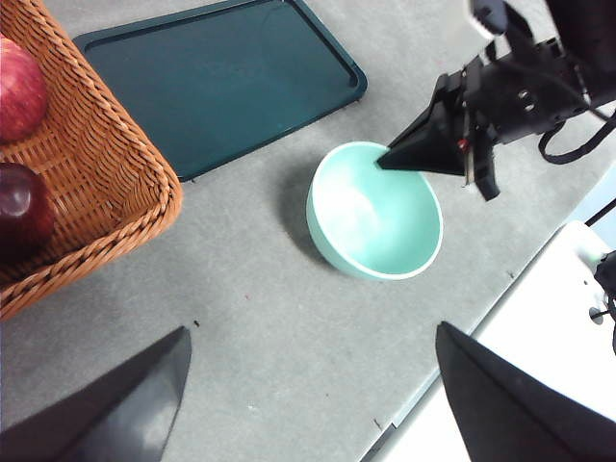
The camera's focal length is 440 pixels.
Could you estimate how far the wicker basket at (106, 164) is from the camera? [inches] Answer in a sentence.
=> I'd say 12.6 inches.
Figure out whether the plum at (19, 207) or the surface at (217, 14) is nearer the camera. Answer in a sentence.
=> The plum at (19, 207) is closer to the camera.
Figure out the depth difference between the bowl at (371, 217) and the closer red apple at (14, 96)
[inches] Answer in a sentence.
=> It's 5.4 inches deeper.
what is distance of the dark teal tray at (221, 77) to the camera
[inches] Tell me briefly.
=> Maybe 16.9 inches.
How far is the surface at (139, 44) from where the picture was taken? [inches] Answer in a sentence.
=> I'd estimate 16.1 inches.
